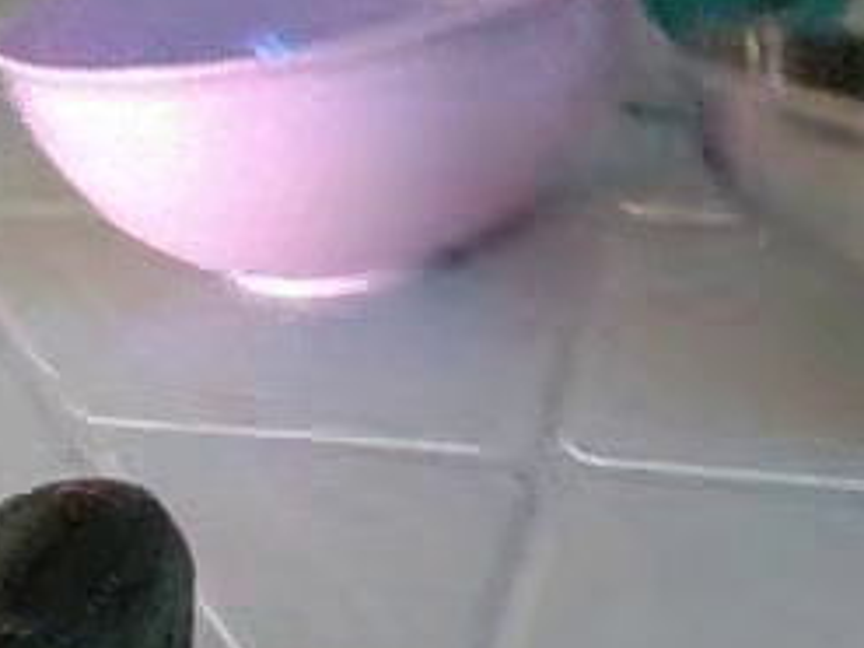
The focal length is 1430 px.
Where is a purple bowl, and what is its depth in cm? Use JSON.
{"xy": [306, 106], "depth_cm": 26.4}
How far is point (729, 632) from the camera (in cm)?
20.7
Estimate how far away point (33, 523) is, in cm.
8.5
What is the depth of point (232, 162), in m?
0.27
